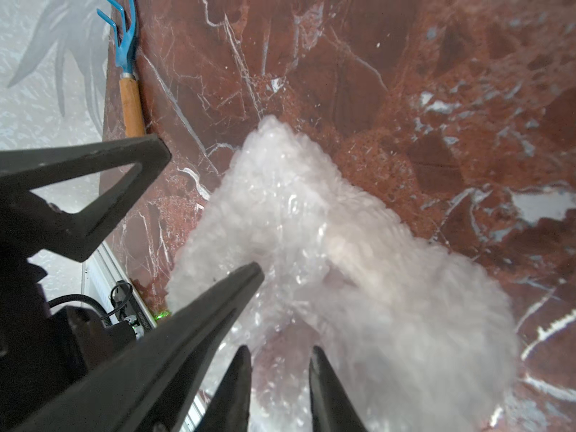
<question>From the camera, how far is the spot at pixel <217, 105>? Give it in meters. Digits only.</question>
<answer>0.23</answer>
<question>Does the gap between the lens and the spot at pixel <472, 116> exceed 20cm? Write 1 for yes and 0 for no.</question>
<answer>0</answer>
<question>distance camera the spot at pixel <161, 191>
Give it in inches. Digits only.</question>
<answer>12</answer>
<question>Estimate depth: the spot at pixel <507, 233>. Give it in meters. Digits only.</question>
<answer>0.12</answer>
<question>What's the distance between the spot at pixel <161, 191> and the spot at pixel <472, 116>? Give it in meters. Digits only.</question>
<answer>0.32</answer>
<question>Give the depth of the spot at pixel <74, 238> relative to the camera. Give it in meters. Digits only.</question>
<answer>0.12</answer>
